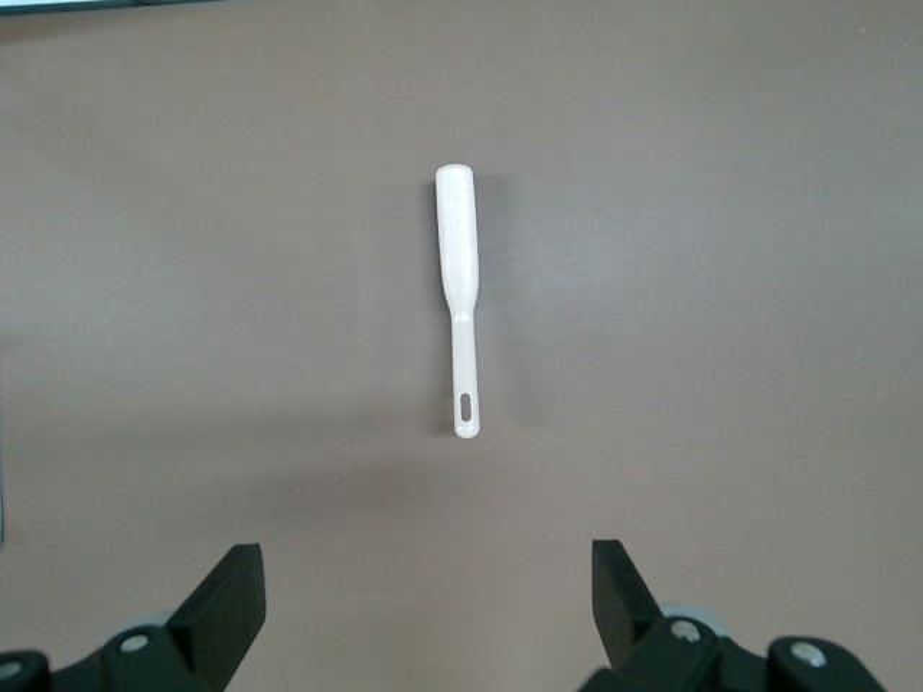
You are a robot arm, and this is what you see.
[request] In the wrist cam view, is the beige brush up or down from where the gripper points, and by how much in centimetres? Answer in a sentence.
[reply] Moving 7.2 centimetres up aligns it.
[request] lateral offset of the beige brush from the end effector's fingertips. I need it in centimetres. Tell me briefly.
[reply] Close to 0.9 centimetres to the right.
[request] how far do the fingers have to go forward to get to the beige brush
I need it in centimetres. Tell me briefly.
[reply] About 41.5 centimetres, forward only.
